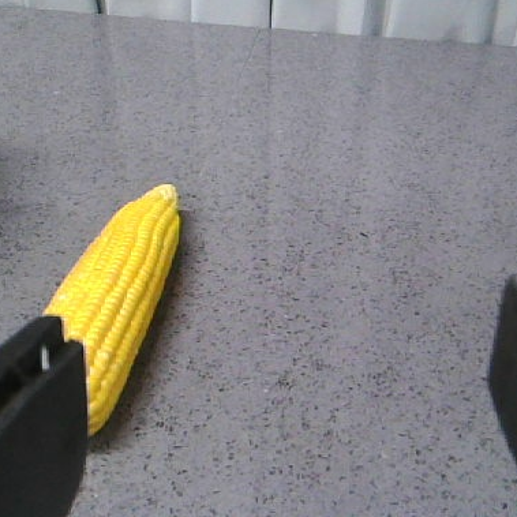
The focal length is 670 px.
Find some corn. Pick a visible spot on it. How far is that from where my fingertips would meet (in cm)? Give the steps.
Where the fingertips would meet: pixel (288, 358), depth ≈ 11.7 cm
Corn: pixel (109, 292), depth ≈ 33.3 cm
Forward = object depth - fingertip depth = 33.3 - 11.7 = 21.6 cm
Right of the fingertips ≈ -8.3 cm
Down from the fingertips ≈ 2.7 cm
Total distance = √(forward² + right² + down²) = √(21.6² + (-8.3)² + 2.7²) = 23.3 cm
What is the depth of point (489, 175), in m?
0.517
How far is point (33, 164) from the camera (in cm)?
50.9
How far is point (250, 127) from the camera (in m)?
0.567
